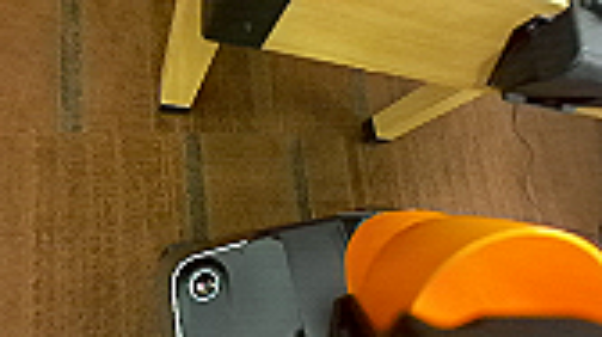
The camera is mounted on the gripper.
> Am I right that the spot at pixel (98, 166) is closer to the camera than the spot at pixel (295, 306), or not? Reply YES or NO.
NO
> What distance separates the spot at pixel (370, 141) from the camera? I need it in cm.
approx. 118.2 centimeters
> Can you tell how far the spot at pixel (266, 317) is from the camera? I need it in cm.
approx. 62.4 centimeters
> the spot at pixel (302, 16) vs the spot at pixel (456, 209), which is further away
the spot at pixel (456, 209)
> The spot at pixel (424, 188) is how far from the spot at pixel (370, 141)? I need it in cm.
approx. 29.5 centimeters
